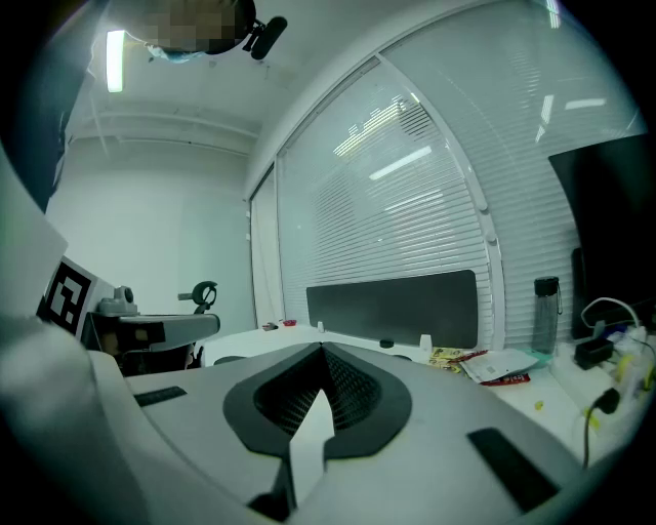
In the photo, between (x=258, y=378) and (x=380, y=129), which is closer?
(x=258, y=378)

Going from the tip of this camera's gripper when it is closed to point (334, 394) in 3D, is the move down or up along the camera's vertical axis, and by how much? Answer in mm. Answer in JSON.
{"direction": "down", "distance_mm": 36}

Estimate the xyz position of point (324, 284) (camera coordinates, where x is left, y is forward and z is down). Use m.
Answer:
(0.010, 0.868, 0.118)

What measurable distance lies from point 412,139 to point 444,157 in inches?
6.48

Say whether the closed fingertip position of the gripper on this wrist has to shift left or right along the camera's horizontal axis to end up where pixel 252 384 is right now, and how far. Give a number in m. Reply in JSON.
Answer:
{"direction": "left", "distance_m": 0.026}

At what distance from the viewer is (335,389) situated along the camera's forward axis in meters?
0.09

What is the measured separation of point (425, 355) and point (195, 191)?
2.64 m

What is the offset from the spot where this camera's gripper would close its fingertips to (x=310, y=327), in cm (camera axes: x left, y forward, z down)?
(9.3, 81.8, 34.7)

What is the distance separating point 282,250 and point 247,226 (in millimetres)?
1136

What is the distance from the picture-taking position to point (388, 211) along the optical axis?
0.59m

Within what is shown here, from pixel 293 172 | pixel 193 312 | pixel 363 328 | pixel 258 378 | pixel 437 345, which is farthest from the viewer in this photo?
pixel 193 312

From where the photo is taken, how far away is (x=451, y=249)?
1.379ft

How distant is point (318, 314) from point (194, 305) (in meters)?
1.52

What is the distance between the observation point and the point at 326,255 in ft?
2.82

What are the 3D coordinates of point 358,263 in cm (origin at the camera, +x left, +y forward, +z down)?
(-14.8, 70.4, -0.3)

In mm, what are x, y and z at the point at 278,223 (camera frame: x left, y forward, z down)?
(416, 1292, -354)

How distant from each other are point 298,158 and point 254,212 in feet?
3.88

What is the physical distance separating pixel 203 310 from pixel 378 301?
0.98 meters

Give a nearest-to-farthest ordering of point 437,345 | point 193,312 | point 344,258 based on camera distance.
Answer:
point 437,345 → point 344,258 → point 193,312

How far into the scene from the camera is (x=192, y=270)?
57.19 inches

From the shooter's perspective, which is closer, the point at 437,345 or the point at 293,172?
the point at 437,345

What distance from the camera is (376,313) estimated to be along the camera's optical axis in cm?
58.2

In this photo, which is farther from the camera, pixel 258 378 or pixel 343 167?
pixel 343 167

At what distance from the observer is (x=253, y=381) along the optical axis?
0.188 feet

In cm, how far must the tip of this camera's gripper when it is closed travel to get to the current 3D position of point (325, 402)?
31.6

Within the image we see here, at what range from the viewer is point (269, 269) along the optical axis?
1830 mm

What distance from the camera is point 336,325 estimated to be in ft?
2.44
